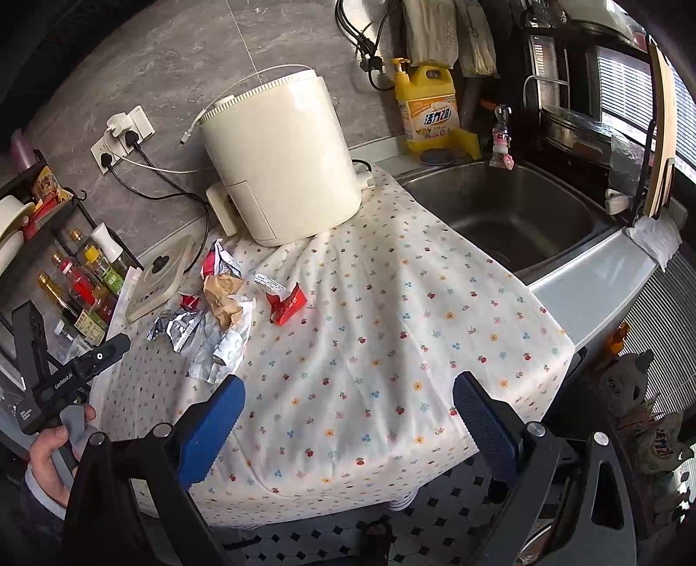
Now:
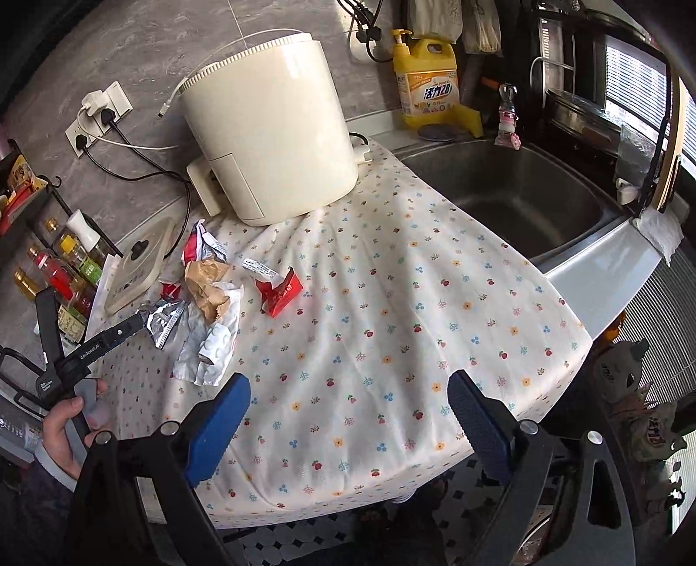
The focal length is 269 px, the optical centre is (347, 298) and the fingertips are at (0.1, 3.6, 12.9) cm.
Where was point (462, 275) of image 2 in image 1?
[447, 289]
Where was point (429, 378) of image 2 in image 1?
[411, 378]
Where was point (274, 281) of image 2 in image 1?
[281, 295]
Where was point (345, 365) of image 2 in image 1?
[339, 367]
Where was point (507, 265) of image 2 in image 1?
[491, 279]
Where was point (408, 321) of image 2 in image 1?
[396, 329]
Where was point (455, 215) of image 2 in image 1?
[446, 235]
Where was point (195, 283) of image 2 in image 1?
[212, 294]
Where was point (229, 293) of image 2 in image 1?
[242, 304]
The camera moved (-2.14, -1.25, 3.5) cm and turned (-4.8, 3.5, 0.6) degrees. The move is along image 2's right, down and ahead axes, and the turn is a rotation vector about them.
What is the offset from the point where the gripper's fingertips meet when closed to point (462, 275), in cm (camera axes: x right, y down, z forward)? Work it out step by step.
In image 1: (447, 289)
Lens distortion: too large to triangulate
Depth ≈ 24.2 cm
Right of the camera ≈ 11.0 cm
Down from the camera ≈ -2.2 cm
Offset = (right, down, depth) − fingertips = (11.0, -2.2, 24.2) − (0.1, 3.6, 12.9) = (10.9, -5.8, 11.3) cm
Between the fingers? no
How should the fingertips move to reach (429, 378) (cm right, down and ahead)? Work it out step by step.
In image 1: (411, 378)
Lens distortion: small
Corrected for the turn = (411, 378) rotated by (4.8, -3.5, -0.6) degrees = (393, 353)
Parallax in x = 393 − 429 = -36 px
Pixels from centre = 393 − 347 = 46 px
Depth = (focal length × move right − pixels from centre × move ahead) / parallax = (269 × (-2.14) − 46 × 3.5) / (-36) = (-575.66 − 161) / (-36) = -736.66 / (-36) = 20.5 cm
Right of the camera ≈ 6.6 cm
Down from the camera ≈ 6.5 cm
Offset = (right, down, depth) − fingertips = (6.6, 6.5, 20.5) − (0.1, 3.6, 12.9) = (6.5, 2.9, 7.6) cm
Between the fingers? no
